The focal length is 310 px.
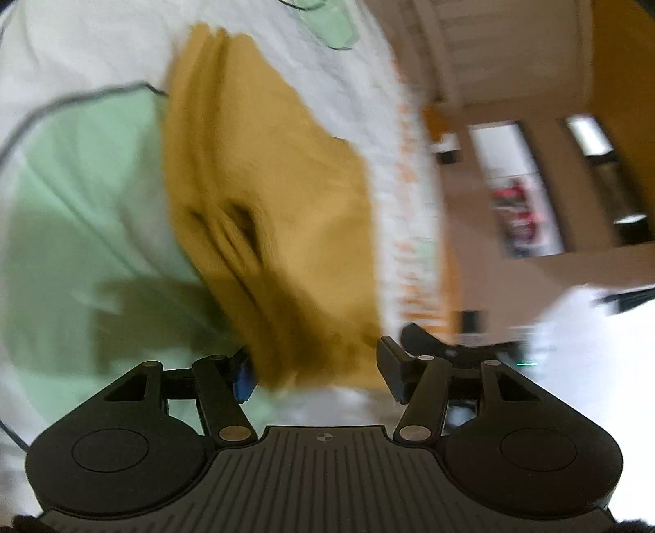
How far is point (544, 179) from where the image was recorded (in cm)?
96.3

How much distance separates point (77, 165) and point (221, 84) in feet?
0.275

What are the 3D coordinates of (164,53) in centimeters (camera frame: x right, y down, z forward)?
(-8.2, -11.3, 11.0)

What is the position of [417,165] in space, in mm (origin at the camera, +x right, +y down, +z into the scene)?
(242, -278, 725)

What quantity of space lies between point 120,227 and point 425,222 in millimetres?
731

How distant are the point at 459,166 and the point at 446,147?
0.119m

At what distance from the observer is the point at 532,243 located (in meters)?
0.967

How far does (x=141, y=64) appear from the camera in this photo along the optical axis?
99 mm

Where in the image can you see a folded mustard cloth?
[266, 197]

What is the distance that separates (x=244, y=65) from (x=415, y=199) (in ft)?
1.939

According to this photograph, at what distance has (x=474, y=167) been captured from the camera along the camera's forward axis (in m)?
1.089

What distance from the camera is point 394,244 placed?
0.452 m

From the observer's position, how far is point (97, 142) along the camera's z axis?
0.279 ft

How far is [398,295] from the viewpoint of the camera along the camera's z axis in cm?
43.0

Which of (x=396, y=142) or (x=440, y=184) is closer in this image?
(x=396, y=142)

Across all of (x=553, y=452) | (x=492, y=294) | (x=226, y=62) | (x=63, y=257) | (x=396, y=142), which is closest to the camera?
(x=553, y=452)

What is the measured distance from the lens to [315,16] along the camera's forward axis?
1.025 feet

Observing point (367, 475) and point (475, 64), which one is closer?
point (367, 475)
